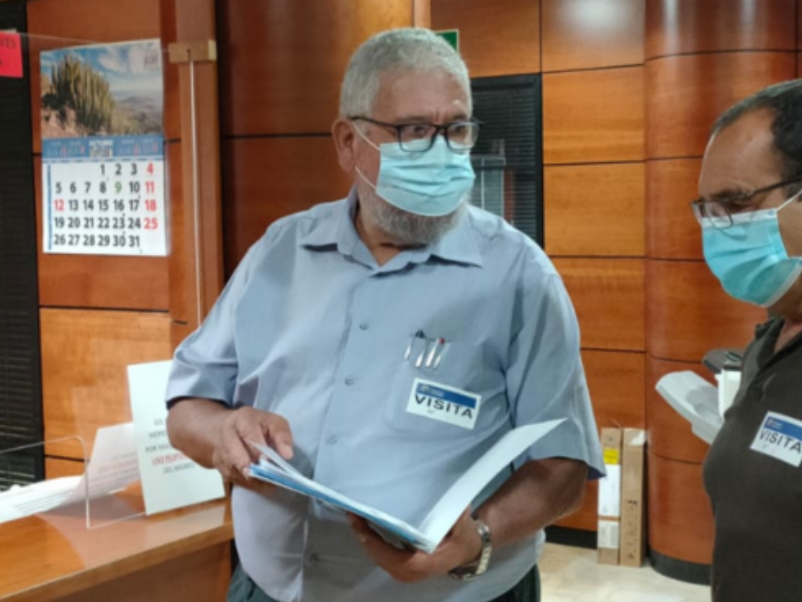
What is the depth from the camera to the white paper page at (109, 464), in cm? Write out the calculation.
Edge pixels: (113, 425), (113, 493)
True size parallel to the image plane ≈ 16.4 cm
Size in the image = 493 - 425 = 68 px
Focal length ≈ 1140 px
Distance from the camera = focal length * true size / size in the image = 1140 * 16.4 / 68 = 274.9 cm
